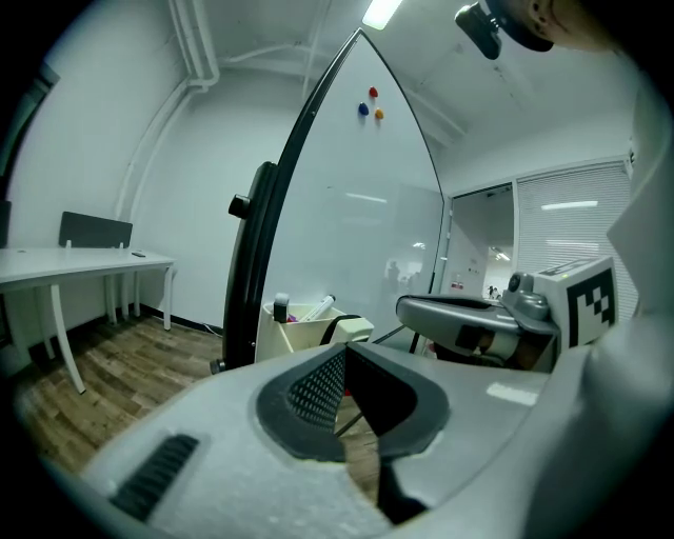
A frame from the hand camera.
Work out how far point (271, 183) is from the box at (299, 331). I need it in cm. Answer: Around 17.3 cm, point to point.
depth check: point (271, 183) vs point (228, 146), which is farther Answer: Probably point (228, 146).
At what distance from the camera does the box at (299, 331) appear in cm? Answer: Maybe 17.5 cm.
Tell me how far into the scene point (195, 267) sits, measured from the camera. I need it in cm. Answer: Estimated at 126.4 cm.
What's the depth of point (448, 213) in this frame in cm? Answer: Around 201.5 cm.
Please tell me the depth of point (272, 231) as seen from the camera. I need it in cm. Answer: Somewhere near 18.1 cm.
Of point (263, 354) and point (486, 284), which lies nearer to the camera? Answer: Point (263, 354).
Q: distance between point (195, 267) and point (448, 213) in cm? Answer: It's about 323.0 cm.
